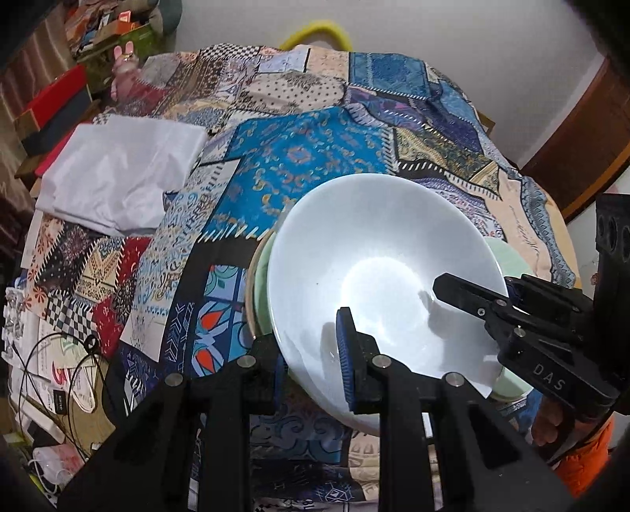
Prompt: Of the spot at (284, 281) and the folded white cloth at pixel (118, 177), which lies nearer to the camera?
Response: the spot at (284, 281)

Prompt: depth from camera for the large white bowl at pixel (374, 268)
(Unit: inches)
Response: about 6.2 inches

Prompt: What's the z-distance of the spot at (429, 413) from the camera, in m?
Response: about 0.062 metres

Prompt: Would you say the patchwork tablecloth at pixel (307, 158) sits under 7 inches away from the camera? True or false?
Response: false

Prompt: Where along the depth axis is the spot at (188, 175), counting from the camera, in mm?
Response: about 400 millimetres

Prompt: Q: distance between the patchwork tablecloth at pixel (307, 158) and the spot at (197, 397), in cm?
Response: about 27.0 centimetres

